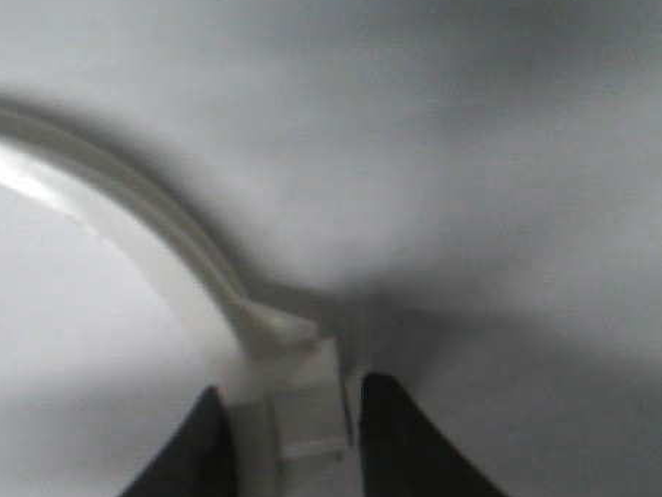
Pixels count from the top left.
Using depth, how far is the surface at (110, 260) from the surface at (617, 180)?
8.5 cm.

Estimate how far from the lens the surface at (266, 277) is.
12.4 cm.

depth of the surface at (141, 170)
11.6 cm.

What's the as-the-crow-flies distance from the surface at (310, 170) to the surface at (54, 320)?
5.3 cm.

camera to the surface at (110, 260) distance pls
12.2 cm.

